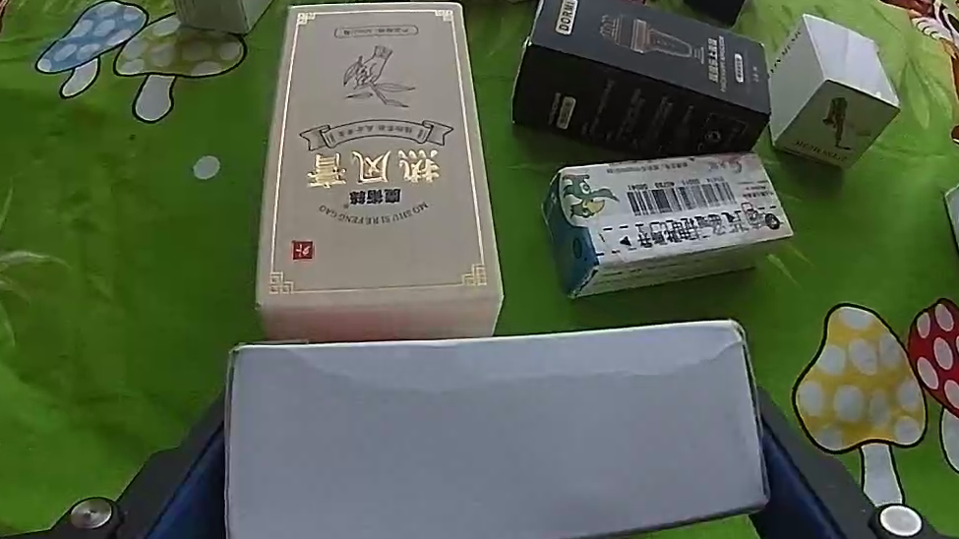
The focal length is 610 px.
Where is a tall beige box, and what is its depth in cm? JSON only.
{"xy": [378, 158], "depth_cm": 13.7}
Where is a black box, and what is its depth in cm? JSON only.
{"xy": [638, 75], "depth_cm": 18.2}
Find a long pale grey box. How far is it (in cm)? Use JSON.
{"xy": [493, 441], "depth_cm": 8.5}
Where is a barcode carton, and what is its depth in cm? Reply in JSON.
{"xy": [668, 222], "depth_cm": 17.0}
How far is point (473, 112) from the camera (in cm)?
14.9
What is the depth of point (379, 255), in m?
0.125
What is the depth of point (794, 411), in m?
0.168
